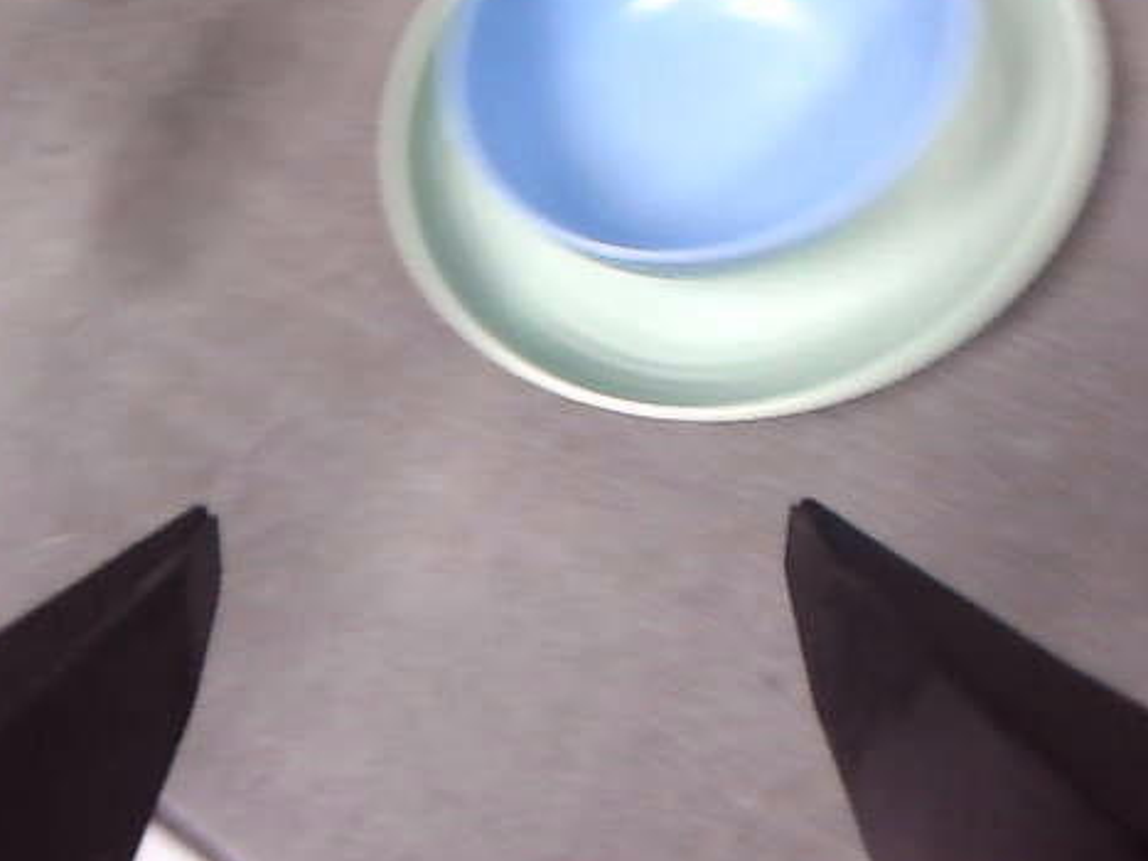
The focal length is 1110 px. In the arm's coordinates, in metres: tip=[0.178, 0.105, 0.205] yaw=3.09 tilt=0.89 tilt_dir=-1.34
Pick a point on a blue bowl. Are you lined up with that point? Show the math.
Blue bowl: at (709, 45)
Going straight down, the gripper lands at: (732, 712)
Gap right in the image ≈ 0.012 m, ignoring height (the point only appears left of the landing spot because of the viewpoint)
Gap up in the image ≈ 0.203 m
Image right, in the arm's axes = (cos(yaw), sin(yaw)) = (cos(3.09), sin(3.09)) = (-0.999, 0.052)
Image up, in the arm's axes = (-sin(yaw), cos(yaw)) = (-0.052, -0.999)
Move = gap right · image right + gap up · image up = 0.012 · (-0.999, 0.052) + 0.203 · (-0.052, -0.999) = (-0.023, -0.202) m
Goal = tip + move = (0.178, 0.105) + (-0.023, -0.202) = (0.155, -0.097) m
Length of the move = √((-0.023)² + (-0.202)²) = 0.203 m
Lined up (within 0.02 m)? 0.203 ≥ 0.02, so no
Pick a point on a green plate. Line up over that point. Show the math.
Green plate: at (802, 328)
Going straight down, the gripper lands at: (732, 712)
Gap right in the image ≈ 0.030 m
Gap up in the image ≈ 0.100 m
Image right, in the arm's axes = (cos(yaw), sin(yaw)) = (cos(3.09), sin(3.09)) = (-0.999, 0.052)
Image up, in the arm's axes = (-sin(yaw), cos(yaw)) = (-0.052, -0.999)
Move = gap right · image right + gap up · image up = 0.030 · (-0.999, 0.052) + 0.100 · (-0.052, -0.999) = (-0.035, -0.098) m
Goal = tip + move = (0.178, 0.105) + (-0.035, -0.098) = (0.143, 0.007) m
Length of the move = √((-0.035)² + (-0.098)²) = 0.104 m
Lined up before moving (within 0.02 m)? 0.104 ≥ 0.02, so no
